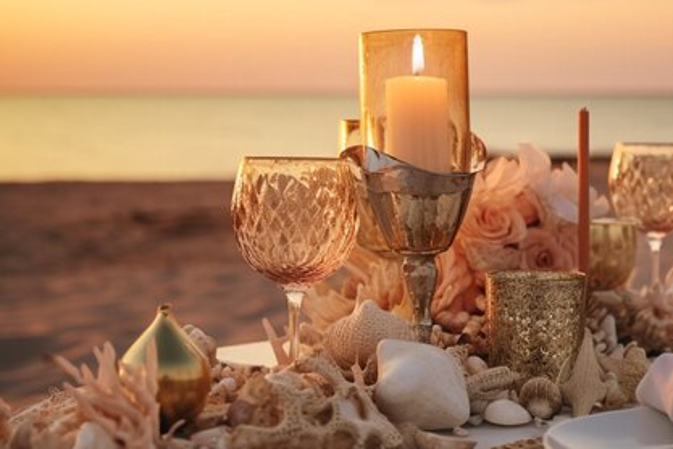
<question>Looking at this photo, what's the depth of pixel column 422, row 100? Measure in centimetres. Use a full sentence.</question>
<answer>The distance from the camera to pixel column 422, row 100 is 155.0 centimetres.</answer>
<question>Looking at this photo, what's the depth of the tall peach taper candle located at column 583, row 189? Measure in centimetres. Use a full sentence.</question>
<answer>The distance from the camera to the tall peach taper candle located at column 583, row 189 is 161.7 centimetres.</answer>
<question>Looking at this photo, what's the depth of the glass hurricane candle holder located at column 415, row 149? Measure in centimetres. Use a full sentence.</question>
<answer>The distance from the camera to the glass hurricane candle holder located at column 415, row 149 is 154.3 centimetres.</answer>
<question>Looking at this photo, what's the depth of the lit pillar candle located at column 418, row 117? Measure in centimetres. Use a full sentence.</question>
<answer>The distance from the camera to the lit pillar candle located at column 418, row 117 is 154.5 centimetres.</answer>
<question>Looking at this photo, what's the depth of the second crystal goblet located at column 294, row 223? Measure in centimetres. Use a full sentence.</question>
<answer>The distance from the camera to the second crystal goblet located at column 294, row 223 is 143.2 centimetres.</answer>
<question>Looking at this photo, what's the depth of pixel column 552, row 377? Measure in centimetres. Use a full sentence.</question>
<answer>The distance from the camera to pixel column 552, row 377 is 147.4 centimetres.</answer>
